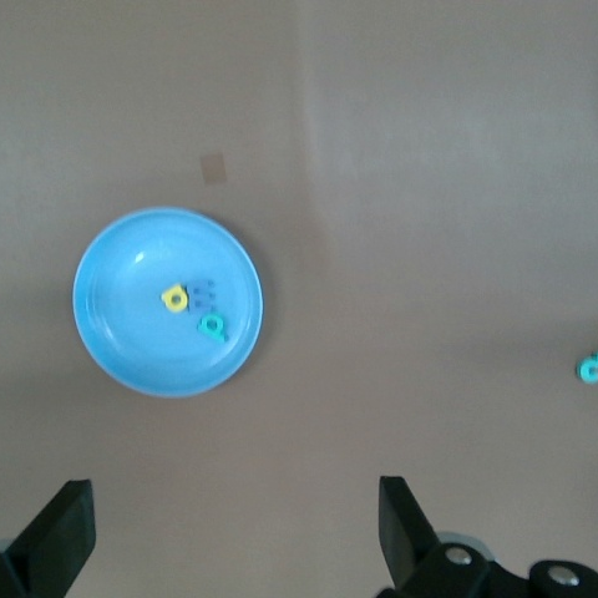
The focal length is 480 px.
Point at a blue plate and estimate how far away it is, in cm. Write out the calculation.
Pixel: (167, 285)
Opposite edges: (74, 302), (262, 302)
Span in pixels = 262 − 74 = 188 px
Real span ≈ 19.7 cm
Distance = focal length × real span / span in pixels = 480 × 19.7 / 188 = 50.3 cm
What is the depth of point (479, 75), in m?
0.48
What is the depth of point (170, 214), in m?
0.49
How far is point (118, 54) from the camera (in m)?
0.48
